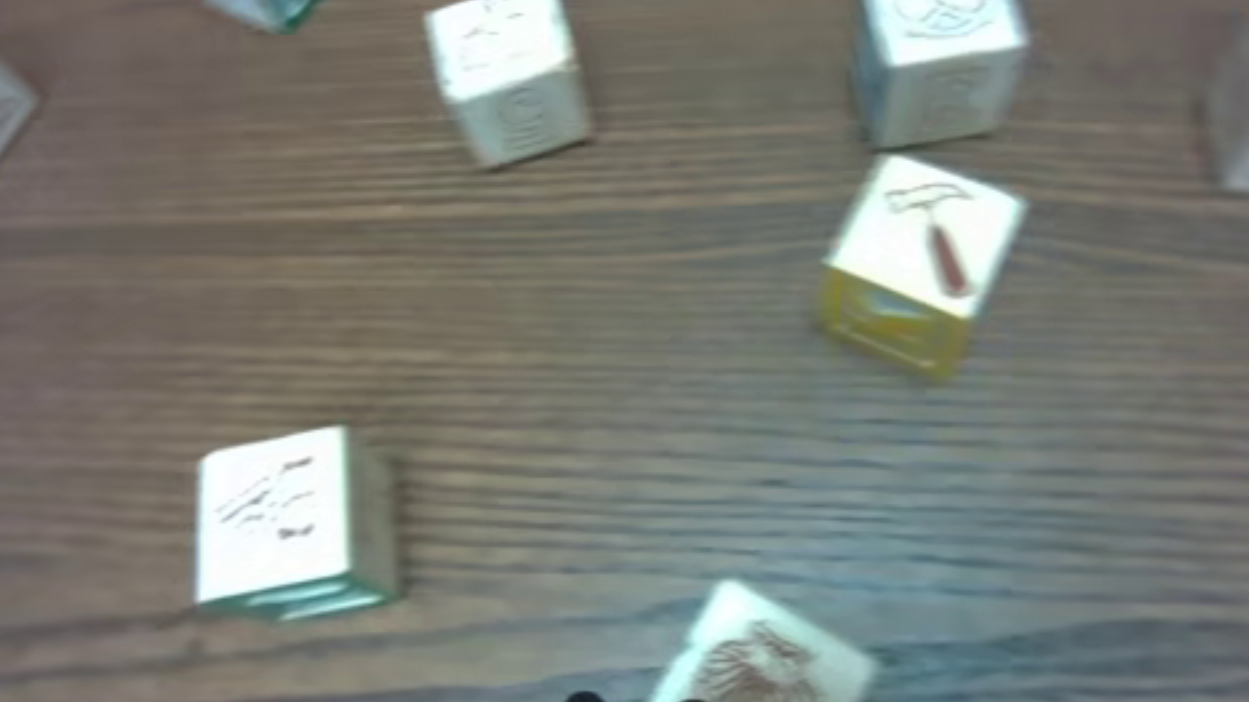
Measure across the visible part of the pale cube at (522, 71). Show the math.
Actual span ≈ 3.2 cm
Edges: (441, 95), (575, 56)
Apparent span = √((575 − 441)² + (95 − 56)²) = 140 px
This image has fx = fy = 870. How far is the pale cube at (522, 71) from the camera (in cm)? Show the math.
Distance from the camera = focal length × actual span ÷ apparent span = 870 × 3.2 ÷ 140 = 19.9 cm
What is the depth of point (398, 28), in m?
0.250
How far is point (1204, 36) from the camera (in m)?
0.216
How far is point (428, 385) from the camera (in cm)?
20.7
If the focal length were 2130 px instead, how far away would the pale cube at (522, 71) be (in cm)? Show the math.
Distance from the camera = focal length × actual span ÷ apparent span = 2130 × 3.2 ÷ 140 = 48.7 cm
